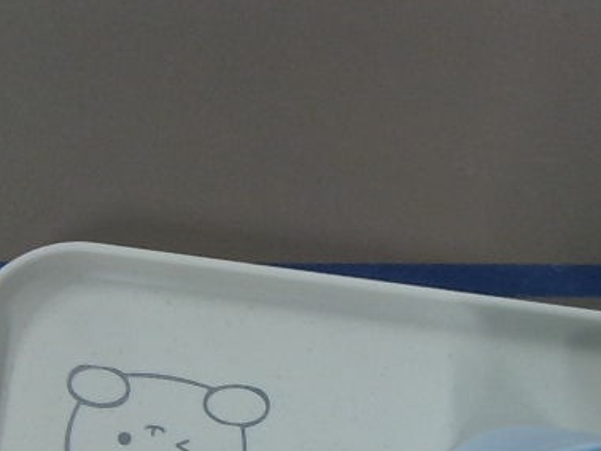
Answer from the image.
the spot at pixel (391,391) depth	213 mm
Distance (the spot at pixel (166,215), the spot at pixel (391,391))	85 mm
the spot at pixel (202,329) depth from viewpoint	219 mm
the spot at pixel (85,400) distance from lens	219 mm
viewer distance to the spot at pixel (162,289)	220 mm
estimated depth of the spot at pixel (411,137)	223 mm
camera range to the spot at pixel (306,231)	222 mm
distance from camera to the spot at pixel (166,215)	226 mm
